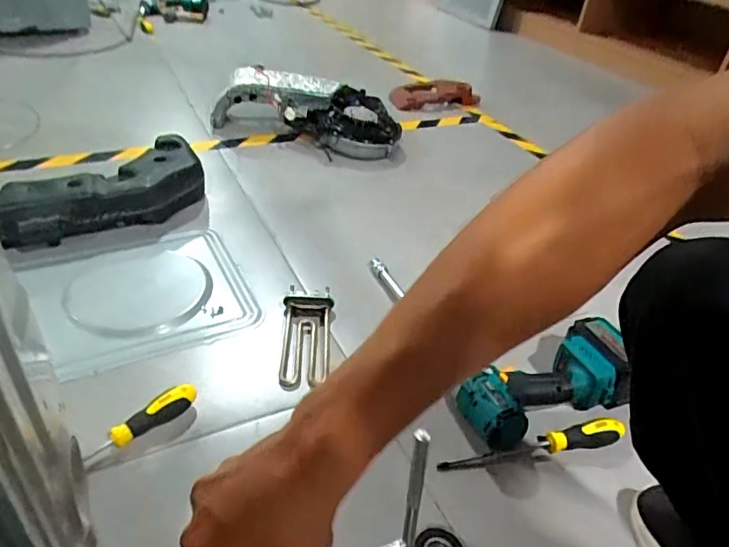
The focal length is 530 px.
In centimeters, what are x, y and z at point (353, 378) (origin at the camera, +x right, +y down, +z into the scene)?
(-0.5, 4.8, 24.0)

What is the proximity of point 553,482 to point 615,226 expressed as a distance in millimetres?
500

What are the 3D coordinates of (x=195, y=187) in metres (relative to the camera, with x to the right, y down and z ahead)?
(-0.324, -0.166, 1.018)

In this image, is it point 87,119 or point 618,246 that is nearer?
point 618,246

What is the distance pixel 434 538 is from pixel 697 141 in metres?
0.47

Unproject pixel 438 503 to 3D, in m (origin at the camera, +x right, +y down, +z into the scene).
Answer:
(0.081, 0.253, 0.585)

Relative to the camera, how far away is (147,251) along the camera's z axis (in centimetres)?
91.9

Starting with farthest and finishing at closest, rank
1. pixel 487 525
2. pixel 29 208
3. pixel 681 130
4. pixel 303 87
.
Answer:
pixel 303 87 → pixel 29 208 → pixel 487 525 → pixel 681 130

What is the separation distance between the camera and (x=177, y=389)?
63.6cm

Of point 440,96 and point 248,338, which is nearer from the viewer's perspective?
point 248,338

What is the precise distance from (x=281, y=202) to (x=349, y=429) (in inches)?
33.79

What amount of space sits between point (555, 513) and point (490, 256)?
490 mm

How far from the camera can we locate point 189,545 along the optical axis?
260 millimetres

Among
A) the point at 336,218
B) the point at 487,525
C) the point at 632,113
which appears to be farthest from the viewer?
the point at 336,218

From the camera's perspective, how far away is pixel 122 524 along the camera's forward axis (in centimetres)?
52.1

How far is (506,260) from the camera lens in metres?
0.22

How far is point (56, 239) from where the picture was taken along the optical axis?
864 millimetres

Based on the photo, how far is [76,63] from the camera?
1327mm

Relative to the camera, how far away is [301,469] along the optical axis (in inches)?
9.66

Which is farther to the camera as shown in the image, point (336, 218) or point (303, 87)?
point (303, 87)

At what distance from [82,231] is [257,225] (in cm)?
29.0

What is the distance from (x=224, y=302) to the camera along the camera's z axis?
0.81 metres

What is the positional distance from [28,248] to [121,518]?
508 millimetres
